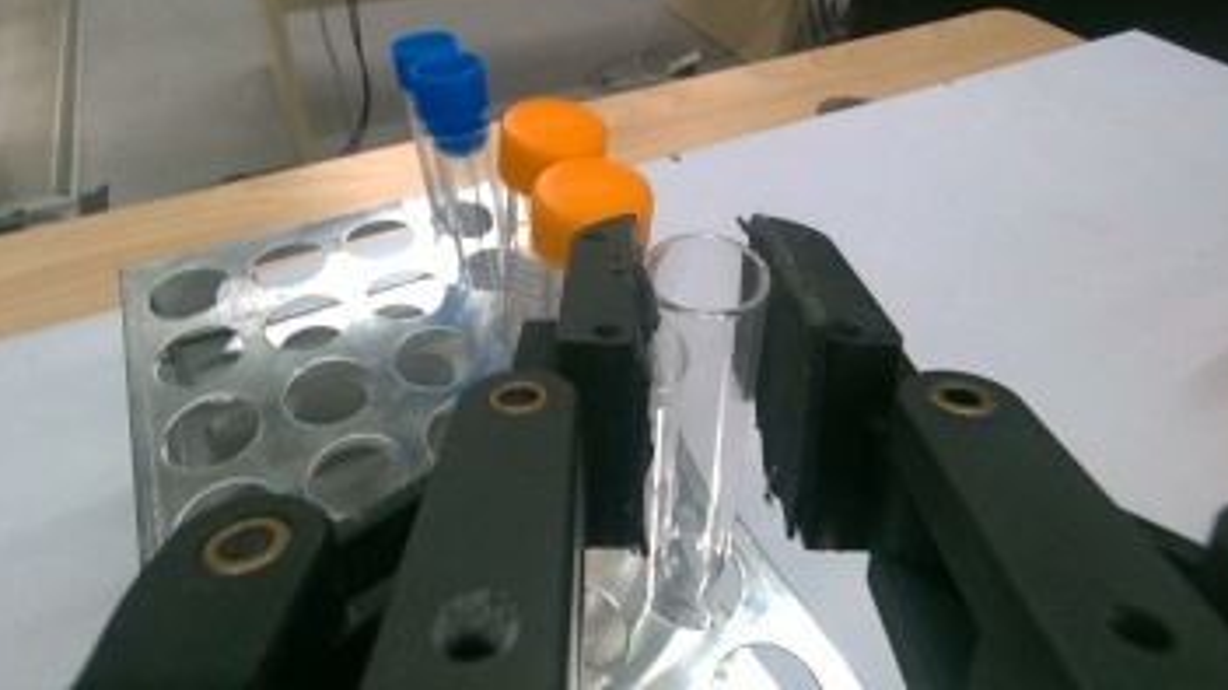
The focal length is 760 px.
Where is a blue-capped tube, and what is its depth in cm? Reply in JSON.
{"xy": [449, 75], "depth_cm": 16.6}
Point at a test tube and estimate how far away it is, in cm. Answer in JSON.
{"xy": [711, 429], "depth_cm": 9.4}
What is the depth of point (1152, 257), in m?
0.34
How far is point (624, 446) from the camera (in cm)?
8.3
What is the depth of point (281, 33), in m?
1.39
